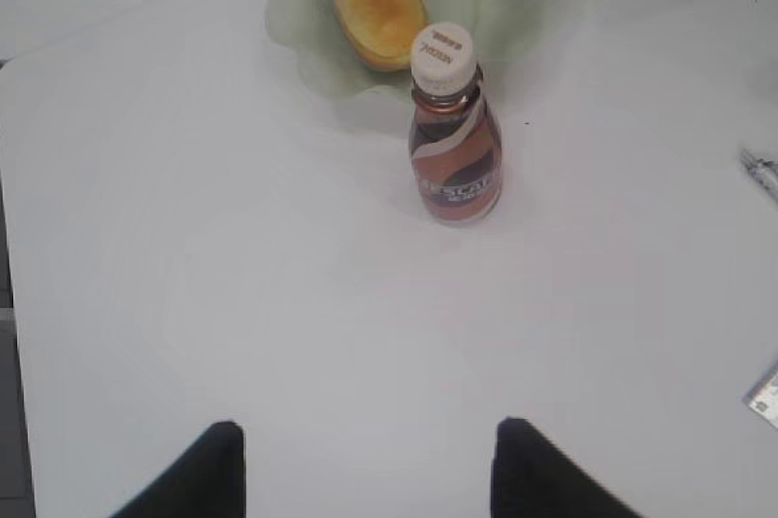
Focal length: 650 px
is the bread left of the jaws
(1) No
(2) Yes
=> (1) No
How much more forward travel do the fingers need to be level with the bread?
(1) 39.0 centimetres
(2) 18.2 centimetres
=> (1) 39.0 centimetres
